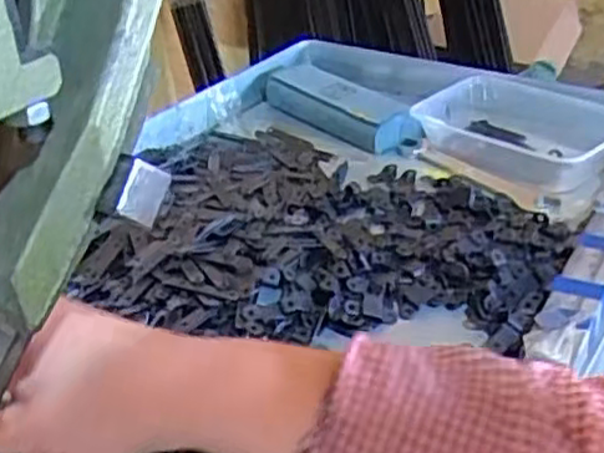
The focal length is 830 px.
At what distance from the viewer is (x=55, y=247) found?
26.4 centimetres

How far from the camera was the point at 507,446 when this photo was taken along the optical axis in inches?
12.64

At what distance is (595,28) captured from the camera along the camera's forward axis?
262.3cm

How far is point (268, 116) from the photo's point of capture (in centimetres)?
78.6

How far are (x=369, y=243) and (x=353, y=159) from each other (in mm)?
159

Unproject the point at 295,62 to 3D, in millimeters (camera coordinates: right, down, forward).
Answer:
(-6, -165, 831)

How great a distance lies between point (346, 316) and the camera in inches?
19.79

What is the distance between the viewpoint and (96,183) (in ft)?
0.86

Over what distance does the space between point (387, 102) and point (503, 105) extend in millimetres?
106

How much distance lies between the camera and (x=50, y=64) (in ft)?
0.78

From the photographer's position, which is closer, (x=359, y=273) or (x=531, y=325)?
(x=531, y=325)

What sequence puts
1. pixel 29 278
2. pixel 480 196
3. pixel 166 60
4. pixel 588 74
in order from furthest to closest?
pixel 588 74 > pixel 166 60 > pixel 480 196 > pixel 29 278

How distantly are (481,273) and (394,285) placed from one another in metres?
0.06

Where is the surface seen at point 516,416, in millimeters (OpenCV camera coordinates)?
(84, 75, 326)

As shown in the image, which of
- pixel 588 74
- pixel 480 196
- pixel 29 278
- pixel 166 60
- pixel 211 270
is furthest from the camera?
pixel 588 74

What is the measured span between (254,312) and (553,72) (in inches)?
72.10

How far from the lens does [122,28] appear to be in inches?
10.07

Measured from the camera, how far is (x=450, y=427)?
12.77 inches

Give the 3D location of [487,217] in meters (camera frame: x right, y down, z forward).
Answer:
(0.135, -0.007, 0.602)

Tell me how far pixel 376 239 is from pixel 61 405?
30.7 cm

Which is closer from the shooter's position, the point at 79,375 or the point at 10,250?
the point at 10,250

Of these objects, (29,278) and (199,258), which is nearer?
(29,278)

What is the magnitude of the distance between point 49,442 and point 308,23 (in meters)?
1.59
